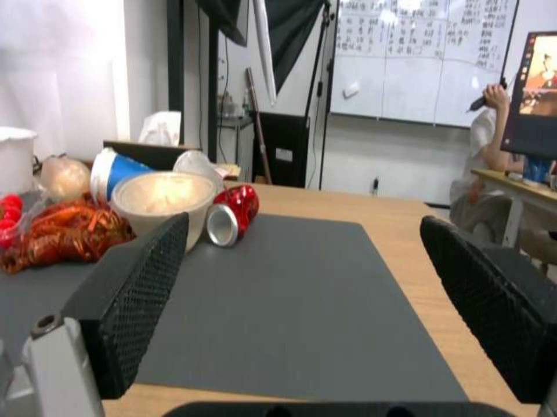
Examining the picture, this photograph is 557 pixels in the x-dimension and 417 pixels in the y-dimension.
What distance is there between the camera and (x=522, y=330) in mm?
72

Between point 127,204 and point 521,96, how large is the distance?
1391mm

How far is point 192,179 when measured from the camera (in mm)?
525

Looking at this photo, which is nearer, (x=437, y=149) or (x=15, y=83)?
(x=15, y=83)

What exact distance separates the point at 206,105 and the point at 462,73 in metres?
2.198

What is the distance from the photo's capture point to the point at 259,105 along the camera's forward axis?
272.4cm

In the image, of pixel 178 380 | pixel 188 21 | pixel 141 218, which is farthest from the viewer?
pixel 188 21

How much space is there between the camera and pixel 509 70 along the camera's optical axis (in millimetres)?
2408

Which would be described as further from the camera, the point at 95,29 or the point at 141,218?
the point at 95,29

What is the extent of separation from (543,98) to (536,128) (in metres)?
0.085

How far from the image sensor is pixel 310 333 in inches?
11.64

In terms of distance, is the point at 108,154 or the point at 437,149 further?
the point at 437,149

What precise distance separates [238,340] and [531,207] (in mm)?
1385

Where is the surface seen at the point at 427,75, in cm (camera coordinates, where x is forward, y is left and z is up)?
(239.3, -124.6, 86.1)

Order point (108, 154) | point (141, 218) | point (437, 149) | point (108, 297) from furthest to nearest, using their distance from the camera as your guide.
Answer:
point (437, 149)
point (108, 154)
point (141, 218)
point (108, 297)

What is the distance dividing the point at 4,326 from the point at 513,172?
1723 mm

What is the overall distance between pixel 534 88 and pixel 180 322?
4.582 ft

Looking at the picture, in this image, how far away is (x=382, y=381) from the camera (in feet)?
0.820

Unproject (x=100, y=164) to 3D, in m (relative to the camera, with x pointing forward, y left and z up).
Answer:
(0.513, 0.332, 0.062)

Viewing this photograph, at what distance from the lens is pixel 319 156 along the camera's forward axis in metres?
2.843

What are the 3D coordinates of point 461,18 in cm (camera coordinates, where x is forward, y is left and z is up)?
(228.6, -147.6, 118.0)

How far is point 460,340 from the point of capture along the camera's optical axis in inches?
11.98

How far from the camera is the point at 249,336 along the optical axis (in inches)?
11.23
